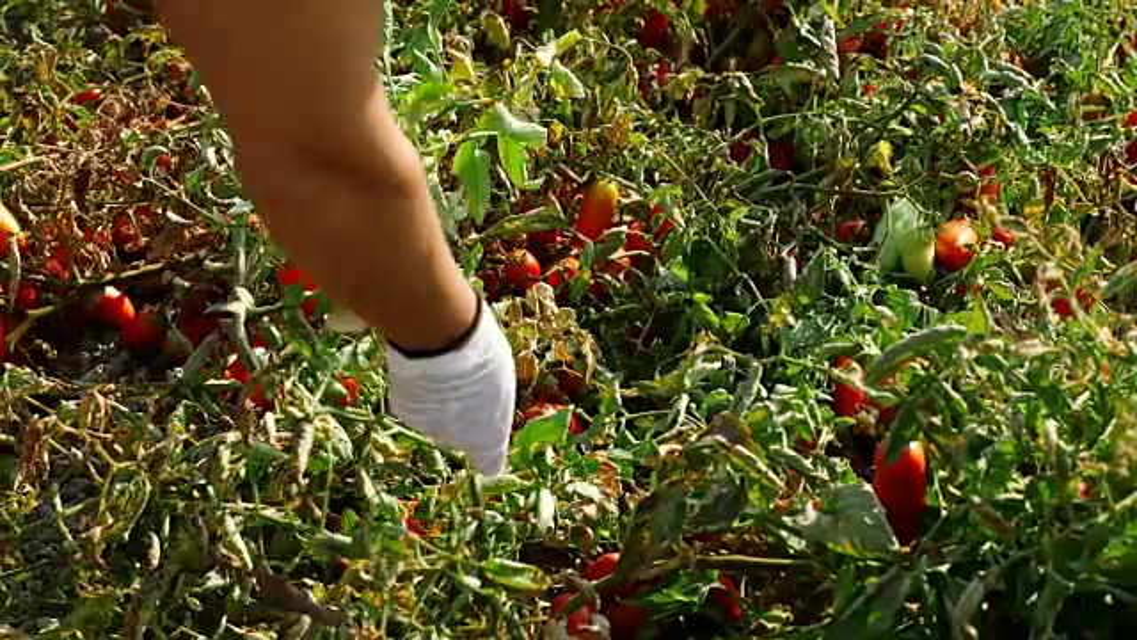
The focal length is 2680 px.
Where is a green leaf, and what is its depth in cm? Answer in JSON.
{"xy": [850, 521], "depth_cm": 186.4}
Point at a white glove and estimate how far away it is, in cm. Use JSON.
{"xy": [461, 395], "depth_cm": 207.8}
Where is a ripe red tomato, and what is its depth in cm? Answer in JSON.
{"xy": [901, 489], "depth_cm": 193.8}
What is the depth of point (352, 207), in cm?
188.6
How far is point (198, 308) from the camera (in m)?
2.56
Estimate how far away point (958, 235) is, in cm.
249.6
